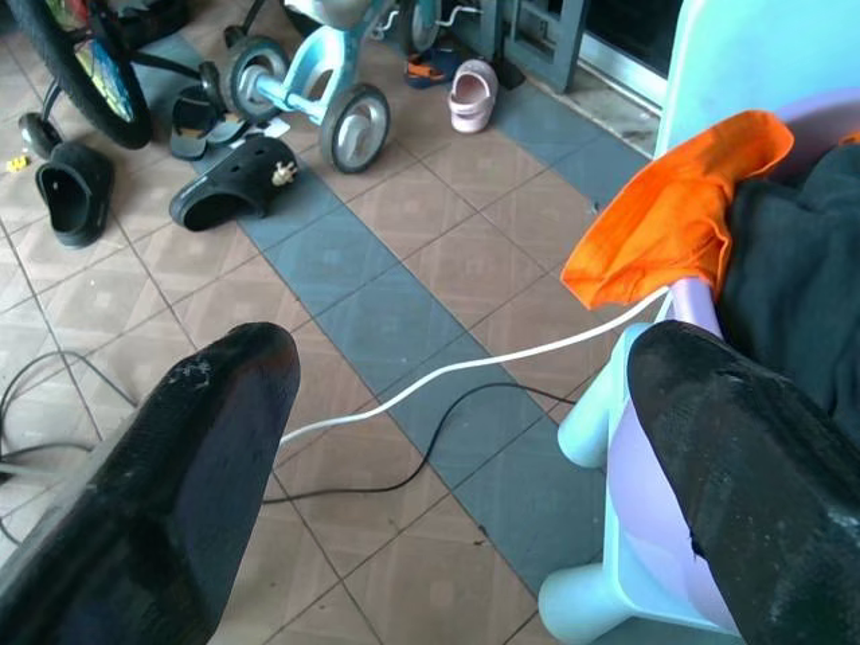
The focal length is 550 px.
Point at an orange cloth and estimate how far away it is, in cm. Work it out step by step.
Position in the image: (673, 215)
Endpoints: (614, 304), (775, 116)
Apparent size = √((775 - 614)² + (304 - 116)²) = 248 px
Physical size ≈ 12.3 cm
Distance = focal length × physical size / apparent size = 550 × 12.3 / 248 = 27.3 cm
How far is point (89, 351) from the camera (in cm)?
96.9
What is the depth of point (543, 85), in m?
1.212
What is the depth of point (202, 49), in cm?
133.7
